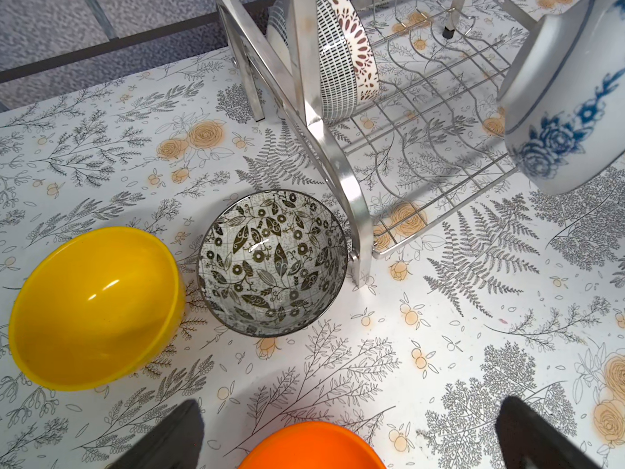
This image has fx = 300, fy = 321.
The yellow bowl near <97, 307> closer than 0.4 m to the lens?
yes
What's the difference between how far the surface at <427, 133> is and how far the lattice-patterned bowl near <334, 77> is from the camera (m)? Digits only.
0.114
Give me the depth of the dark floral bowl near <273, 262>. In m, please. Digits only.
0.298
Are the camera and the surface at <408, 342> separated by more than 0.5 m?
no
If you measured straight from the surface at <613, 461> to the dark floral bowl near <273, 262> with a ruler, what would you get (m)? Digits only.
0.328
In this photo, does the surface at <434, 370> lie less than 0.37 m from the point the shot was taken from?
yes
